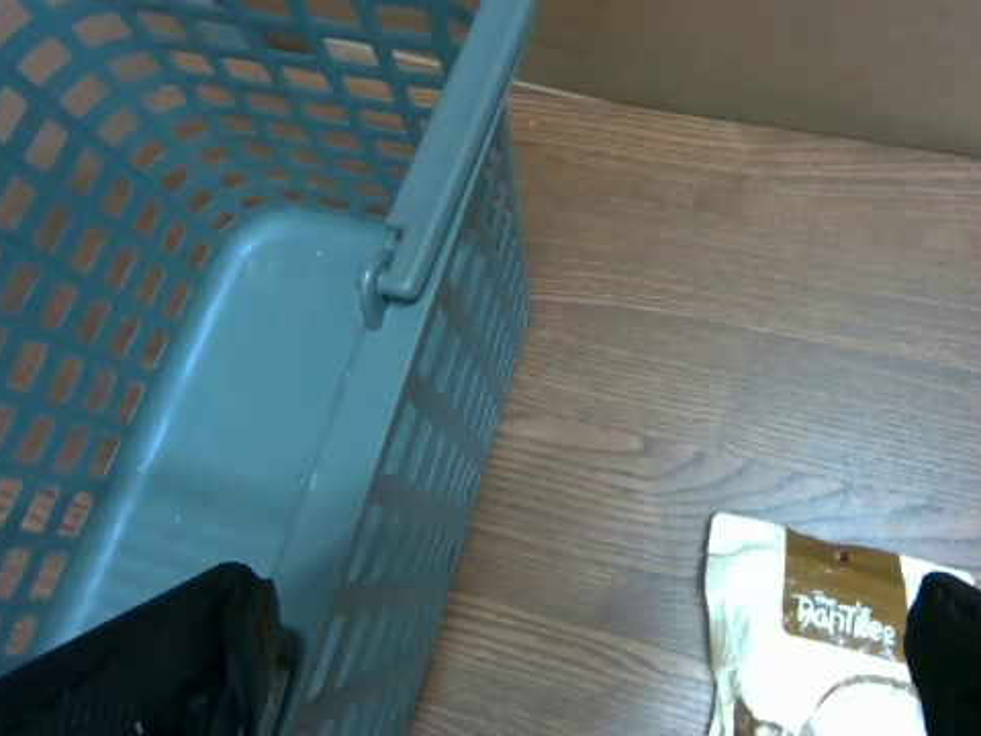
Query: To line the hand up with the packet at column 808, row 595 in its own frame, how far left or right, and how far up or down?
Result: You'd move 12.6 cm to the right and 20.3 cm down.
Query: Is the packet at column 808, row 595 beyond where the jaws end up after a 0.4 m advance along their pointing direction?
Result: No
